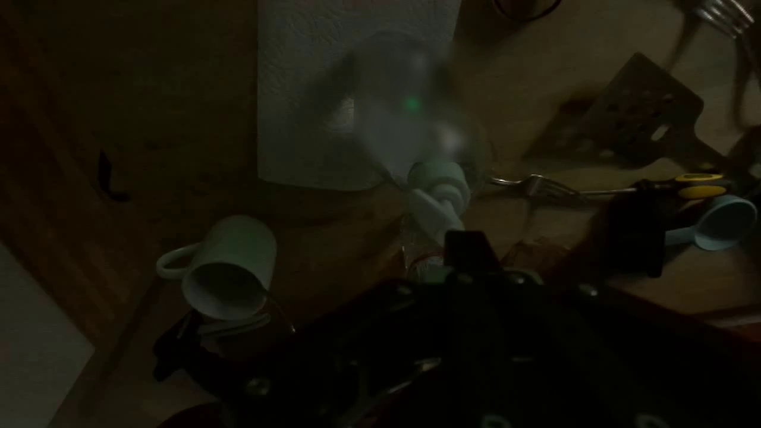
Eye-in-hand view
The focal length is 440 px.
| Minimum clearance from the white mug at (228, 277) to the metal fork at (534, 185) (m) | 0.245 |
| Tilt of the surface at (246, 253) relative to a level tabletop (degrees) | 85 |
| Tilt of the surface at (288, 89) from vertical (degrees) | 88 |
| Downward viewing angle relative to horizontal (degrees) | 56 |
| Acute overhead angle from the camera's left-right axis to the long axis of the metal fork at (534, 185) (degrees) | 14 |
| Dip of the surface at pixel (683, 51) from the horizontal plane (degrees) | 0 |
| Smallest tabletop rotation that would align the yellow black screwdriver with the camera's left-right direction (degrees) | 4 |
